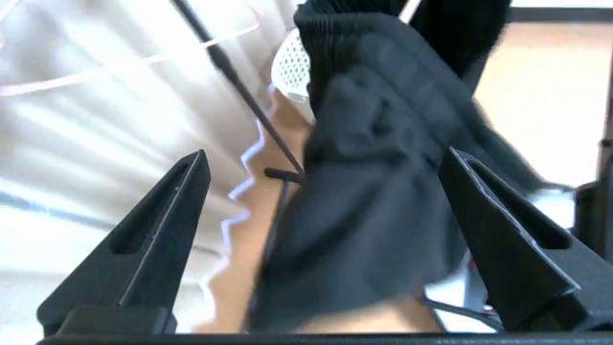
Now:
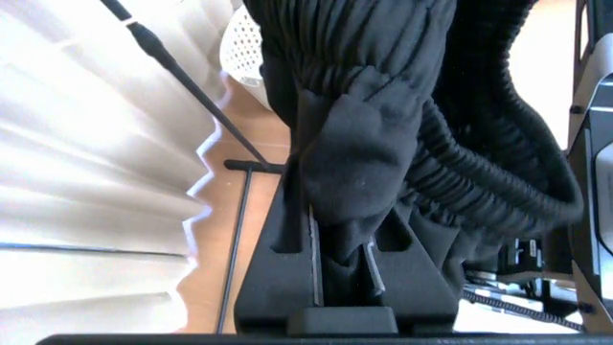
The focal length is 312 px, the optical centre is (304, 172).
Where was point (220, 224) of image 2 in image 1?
[255, 228]
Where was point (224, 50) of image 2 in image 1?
[276, 67]
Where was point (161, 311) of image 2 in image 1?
[193, 303]
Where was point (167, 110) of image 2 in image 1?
[220, 118]
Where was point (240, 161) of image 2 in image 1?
[279, 170]
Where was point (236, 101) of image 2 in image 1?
[281, 113]
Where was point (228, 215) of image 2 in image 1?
[263, 220]
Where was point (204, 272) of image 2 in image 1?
[234, 271]
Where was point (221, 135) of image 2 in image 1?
[264, 144]
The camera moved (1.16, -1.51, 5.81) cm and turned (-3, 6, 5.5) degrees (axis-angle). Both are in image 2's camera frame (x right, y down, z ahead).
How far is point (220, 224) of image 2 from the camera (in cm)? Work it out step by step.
Same point in image 1: (255, 228)
Lens distortion: small
Without the rotation = (255, 228) rotated by (3, -6, -5.5) degrees = (226, 218)
Parallax in x = 226 - 220 = 6 px, too small to triangulate
Depth by eye ≈ 129.8 cm
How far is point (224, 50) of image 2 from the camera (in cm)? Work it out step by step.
Same point in image 1: (276, 67)
Lens distortion: small
Without the rotation = (276, 67) rotated by (3, -6, -5.5) degrees = (231, 51)
Parallax in x = 231 - 224 = 7 px, too small to triangulate
Depth by eye ≈ 116.9 cm
